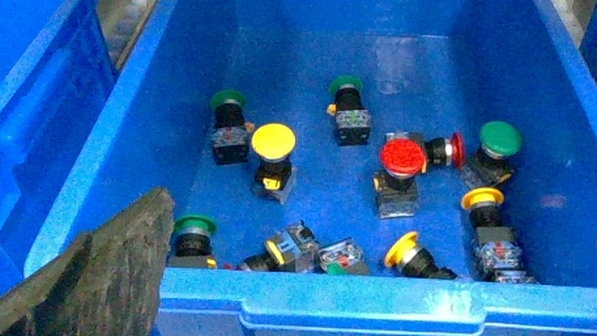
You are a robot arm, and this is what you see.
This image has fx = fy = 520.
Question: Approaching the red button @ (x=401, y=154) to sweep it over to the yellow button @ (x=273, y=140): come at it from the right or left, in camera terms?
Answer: Right.

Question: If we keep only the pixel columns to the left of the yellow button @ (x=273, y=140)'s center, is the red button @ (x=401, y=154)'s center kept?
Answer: No.

